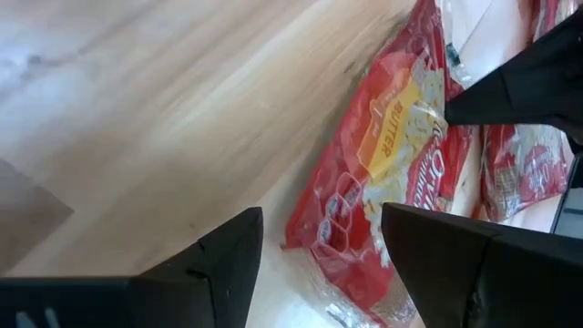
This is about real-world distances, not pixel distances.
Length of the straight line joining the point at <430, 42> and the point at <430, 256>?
That's roughly 0.151 metres.
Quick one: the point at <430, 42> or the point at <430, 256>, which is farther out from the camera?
the point at <430, 42>
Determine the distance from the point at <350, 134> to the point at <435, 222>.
I get 0.070 metres.
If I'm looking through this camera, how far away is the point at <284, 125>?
Depth: 0.131 metres.
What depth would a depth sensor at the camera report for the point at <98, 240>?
It's 0.087 metres away.
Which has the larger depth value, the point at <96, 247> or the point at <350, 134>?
The point at <350, 134> sits farther back.
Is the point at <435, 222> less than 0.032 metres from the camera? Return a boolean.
False
